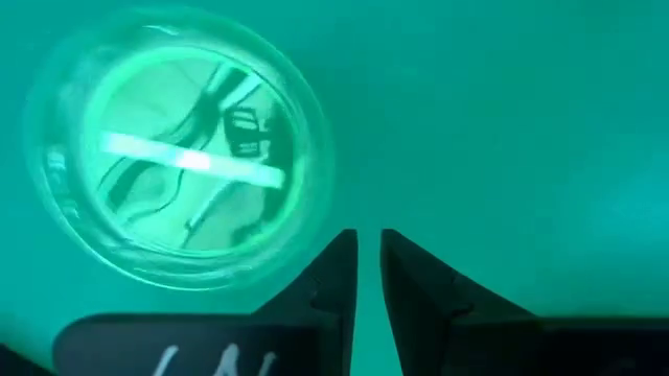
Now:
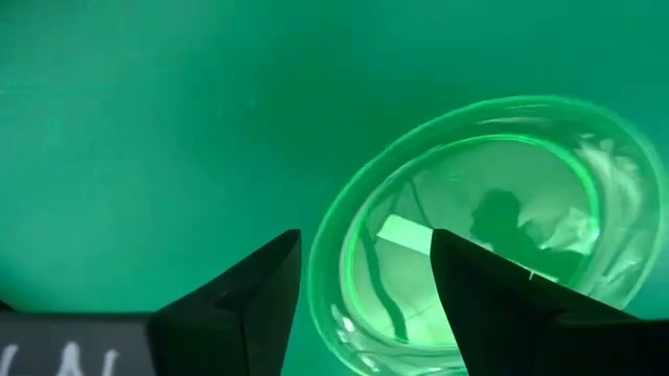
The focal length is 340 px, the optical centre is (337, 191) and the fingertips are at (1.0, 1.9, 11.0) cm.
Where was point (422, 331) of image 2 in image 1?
[165, 229]
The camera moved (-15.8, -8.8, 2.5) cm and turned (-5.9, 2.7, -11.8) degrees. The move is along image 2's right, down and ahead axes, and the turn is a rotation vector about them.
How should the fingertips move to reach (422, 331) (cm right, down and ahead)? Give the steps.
In image 1: (165, 229)
Lens distortion: small
With the camera's turn undone = (165, 229) rotated by (5.9, -2.7, 11.8) degrees = (144, 156)
Parallax in x = 144 − 422 = -278 px
Pixels from centre = 144 − 337 = -193 px
Depth = (focal length × move right − pixels from centre × move ahead) / parallax = (340 × (-15.8) − (-193) × 2.5) / (-278) = (-5372 − (-482.5)) / (-278) = -4889.5 / (-278) = 17.6 cm
Right of the camera = (x − centre x) × depth / focal length = (422 − 337) × 17.6 / 340 = 4.4 cm
Down from the camera = (y − centre y) × depth / focal length = (331 − 191) × 17.6 / 340 = 7.2 cm
Offset = (right, down, depth) − fingertips = (4.4, 7.2, 17.6) − (1.0, 1.9, 11.0) = (3.4, 5.3, 6.6) cm
Between the fingers? no
